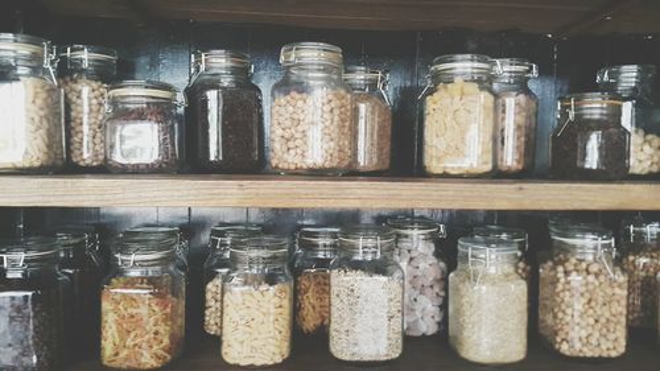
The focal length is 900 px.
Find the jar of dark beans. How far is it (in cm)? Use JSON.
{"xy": [223, 114], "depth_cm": 140.3}
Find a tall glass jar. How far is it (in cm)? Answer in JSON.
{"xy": [366, 296], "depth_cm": 135.3}
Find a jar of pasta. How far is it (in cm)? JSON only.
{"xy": [143, 304], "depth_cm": 132.3}
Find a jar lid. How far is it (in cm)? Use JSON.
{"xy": [310, 53], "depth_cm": 136.2}
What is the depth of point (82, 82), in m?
1.413
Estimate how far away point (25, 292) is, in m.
1.296
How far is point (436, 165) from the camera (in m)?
1.381
